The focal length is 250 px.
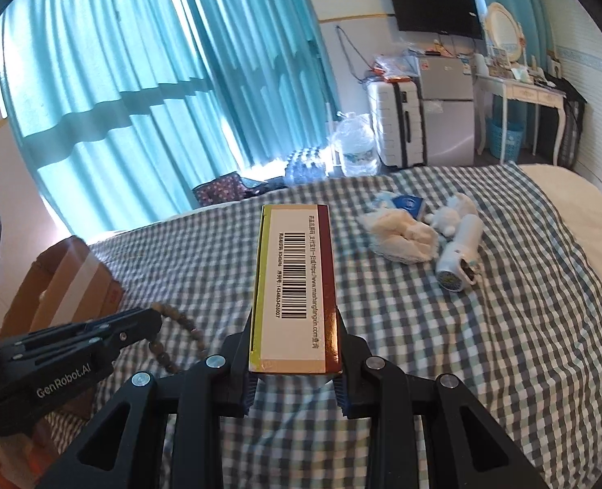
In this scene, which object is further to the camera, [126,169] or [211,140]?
[211,140]

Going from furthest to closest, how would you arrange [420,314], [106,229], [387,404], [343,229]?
[106,229] → [343,229] → [420,314] → [387,404]

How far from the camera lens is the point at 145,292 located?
1.177 feet

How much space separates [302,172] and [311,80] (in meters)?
0.767

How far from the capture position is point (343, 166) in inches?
63.36

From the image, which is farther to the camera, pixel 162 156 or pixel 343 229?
pixel 162 156

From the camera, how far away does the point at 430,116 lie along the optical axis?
4.097 feet

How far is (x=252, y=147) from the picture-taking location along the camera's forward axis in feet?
6.458

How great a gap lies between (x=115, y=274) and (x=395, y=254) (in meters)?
0.518

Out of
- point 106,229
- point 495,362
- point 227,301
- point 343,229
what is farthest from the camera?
point 106,229

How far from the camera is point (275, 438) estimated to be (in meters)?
0.171

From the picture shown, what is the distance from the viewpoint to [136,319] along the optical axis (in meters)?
0.128

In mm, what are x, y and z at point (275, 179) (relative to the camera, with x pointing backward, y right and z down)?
(-1778, -186, -473)

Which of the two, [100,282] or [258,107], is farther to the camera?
[258,107]

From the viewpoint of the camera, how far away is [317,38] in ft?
4.305

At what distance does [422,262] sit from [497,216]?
14.9 centimetres

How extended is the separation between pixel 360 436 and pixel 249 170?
82.42 inches

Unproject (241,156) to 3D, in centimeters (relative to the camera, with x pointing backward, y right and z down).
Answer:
(-197.0, -49.4, -73.2)

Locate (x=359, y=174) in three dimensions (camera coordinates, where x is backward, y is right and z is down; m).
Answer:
(-1.582, 0.382, -0.463)

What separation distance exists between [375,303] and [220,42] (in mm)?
2056

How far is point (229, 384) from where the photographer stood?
0.222ft

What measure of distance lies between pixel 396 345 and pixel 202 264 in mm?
296

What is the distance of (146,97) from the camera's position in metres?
0.972
